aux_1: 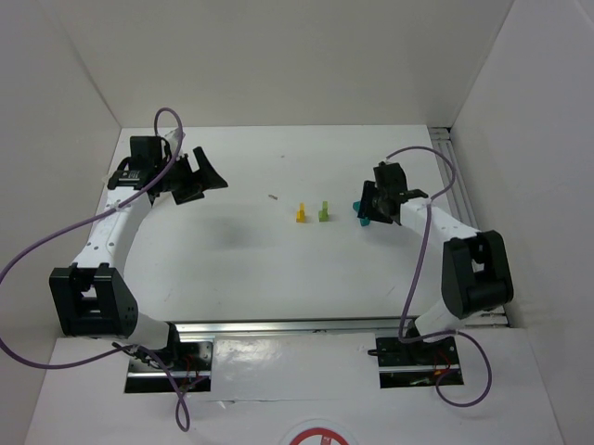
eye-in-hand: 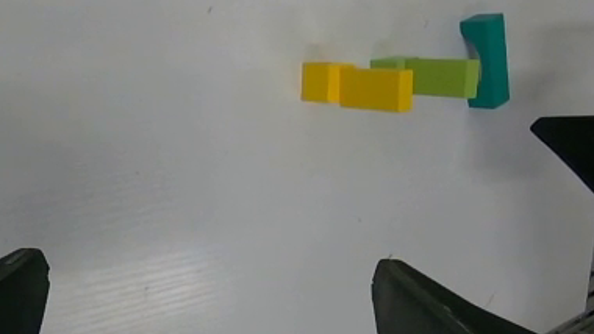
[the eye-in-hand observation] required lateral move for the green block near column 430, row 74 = Right
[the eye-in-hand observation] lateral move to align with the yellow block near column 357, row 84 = 3.3 inches right
